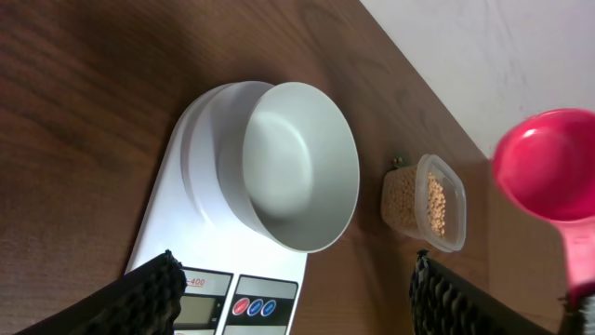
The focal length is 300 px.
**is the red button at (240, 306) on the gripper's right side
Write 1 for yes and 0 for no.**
0

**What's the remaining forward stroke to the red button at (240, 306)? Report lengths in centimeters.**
9.4 centimeters

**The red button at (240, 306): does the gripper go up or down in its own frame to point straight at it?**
down

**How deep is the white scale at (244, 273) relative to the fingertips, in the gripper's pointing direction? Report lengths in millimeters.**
107 millimeters

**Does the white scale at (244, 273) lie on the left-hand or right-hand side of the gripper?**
left

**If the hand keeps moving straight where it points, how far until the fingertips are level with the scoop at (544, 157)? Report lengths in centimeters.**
9.9 centimeters

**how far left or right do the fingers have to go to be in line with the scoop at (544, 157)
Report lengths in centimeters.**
15.2 centimeters right

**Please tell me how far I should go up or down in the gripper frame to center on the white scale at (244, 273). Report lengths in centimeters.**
10.8 centimeters down

